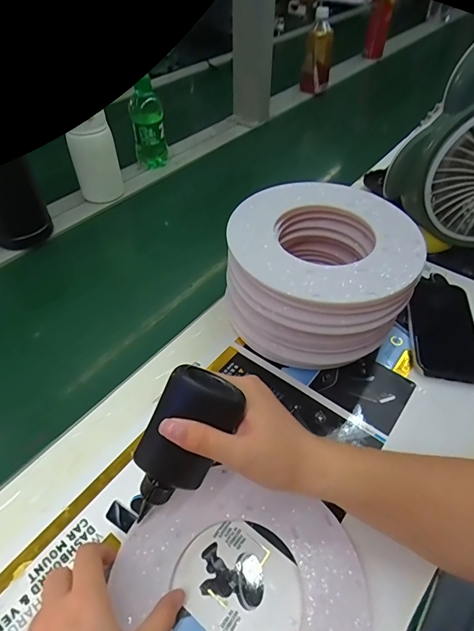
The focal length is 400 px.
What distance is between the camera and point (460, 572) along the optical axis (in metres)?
0.305

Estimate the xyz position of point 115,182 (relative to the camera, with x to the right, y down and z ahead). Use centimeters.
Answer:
(-22.4, -24.5, 73.1)

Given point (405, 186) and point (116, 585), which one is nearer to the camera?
point (116, 585)

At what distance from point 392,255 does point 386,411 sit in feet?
0.538

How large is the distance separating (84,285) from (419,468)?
0.653 meters

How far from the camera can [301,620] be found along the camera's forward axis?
0.977 ft

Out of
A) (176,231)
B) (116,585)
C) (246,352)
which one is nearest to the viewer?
(116,585)

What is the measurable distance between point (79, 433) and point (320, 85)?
3.875ft

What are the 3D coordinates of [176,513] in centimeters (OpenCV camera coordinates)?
(-5.2, 17.2, 34.5)

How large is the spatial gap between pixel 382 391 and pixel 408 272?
0.458ft

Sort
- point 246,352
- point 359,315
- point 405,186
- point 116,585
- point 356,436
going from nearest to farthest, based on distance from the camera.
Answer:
point 116,585 < point 359,315 < point 356,436 < point 246,352 < point 405,186

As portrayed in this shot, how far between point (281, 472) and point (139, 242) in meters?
0.663

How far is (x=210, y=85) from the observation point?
1.682 m

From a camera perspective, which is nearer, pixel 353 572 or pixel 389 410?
pixel 353 572

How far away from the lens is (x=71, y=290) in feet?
2.448

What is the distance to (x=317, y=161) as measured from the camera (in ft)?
4.414

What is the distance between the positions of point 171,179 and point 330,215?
0.489 metres

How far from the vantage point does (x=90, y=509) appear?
355mm

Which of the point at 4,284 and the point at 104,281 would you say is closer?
the point at 4,284

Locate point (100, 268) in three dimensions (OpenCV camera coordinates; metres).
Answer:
(-0.270, -0.092, 0.787)

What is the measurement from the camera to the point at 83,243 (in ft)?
2.444

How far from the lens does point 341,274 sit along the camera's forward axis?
36.3 centimetres

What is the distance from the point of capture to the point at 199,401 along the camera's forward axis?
0.887 feet
